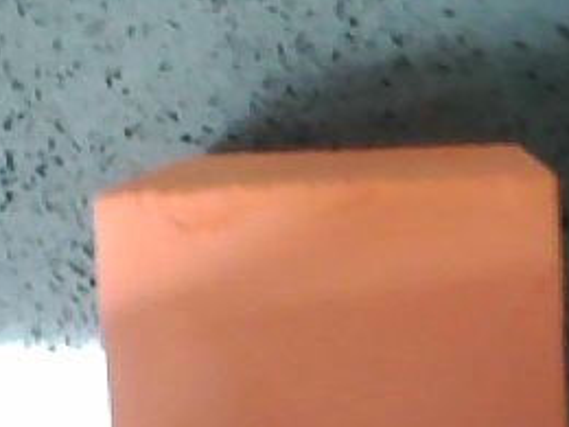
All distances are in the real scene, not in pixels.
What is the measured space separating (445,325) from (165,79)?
84mm

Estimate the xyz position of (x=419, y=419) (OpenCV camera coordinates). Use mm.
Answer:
(17, 26, 138)

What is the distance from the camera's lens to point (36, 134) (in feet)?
0.664

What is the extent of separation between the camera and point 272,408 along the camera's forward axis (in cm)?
14.1

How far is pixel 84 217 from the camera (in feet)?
0.666

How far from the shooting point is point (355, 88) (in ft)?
0.637

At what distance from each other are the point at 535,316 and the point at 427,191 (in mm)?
21

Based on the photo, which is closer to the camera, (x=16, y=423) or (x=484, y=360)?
(x=484, y=360)

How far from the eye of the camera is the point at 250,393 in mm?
141

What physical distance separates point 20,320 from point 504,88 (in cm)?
10.0

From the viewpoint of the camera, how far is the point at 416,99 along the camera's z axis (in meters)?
0.193

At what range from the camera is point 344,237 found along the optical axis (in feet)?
0.453

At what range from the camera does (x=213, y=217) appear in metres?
0.140

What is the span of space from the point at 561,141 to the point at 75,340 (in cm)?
9.7

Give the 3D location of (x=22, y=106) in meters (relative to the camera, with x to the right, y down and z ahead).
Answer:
(-0.049, -0.020, 0.202)

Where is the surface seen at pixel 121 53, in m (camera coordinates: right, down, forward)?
(-0.030, -0.029, 0.199)

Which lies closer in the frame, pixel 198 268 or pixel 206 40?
pixel 198 268

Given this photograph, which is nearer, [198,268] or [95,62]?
[198,268]

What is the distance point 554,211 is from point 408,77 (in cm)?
6.4

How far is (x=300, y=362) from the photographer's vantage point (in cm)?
14.0
